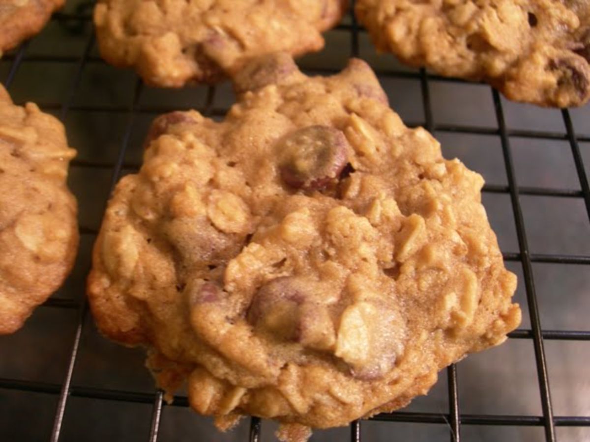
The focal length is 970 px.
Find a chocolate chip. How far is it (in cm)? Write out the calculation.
Pixel: (312, 156)
Opposite edges: (280, 172), (347, 141)
Span in the image = sqrt((347 - 280)^2 + (172 - 141)^2) = 74 px
Physical span: about 1.1 cm
Distance from the camera = focal length * physical span / span in the image = 970 * 1.1 / 74 = 14.4 cm
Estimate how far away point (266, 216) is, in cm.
14.1
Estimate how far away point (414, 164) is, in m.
0.148
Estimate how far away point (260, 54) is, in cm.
16.7
